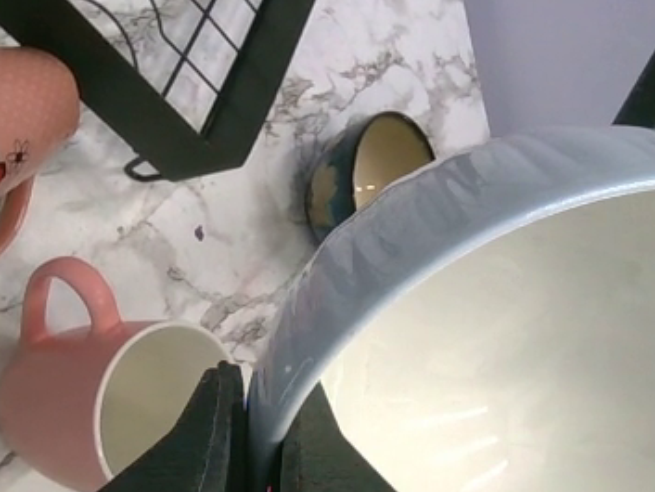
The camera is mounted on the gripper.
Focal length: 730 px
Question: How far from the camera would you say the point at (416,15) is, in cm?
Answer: 70.4 centimeters

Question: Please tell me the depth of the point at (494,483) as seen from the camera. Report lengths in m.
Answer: 0.169 meters

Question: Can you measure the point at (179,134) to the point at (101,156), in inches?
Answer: 2.6 inches

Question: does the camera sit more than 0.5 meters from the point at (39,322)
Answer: no

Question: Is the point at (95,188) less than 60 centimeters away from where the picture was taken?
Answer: yes

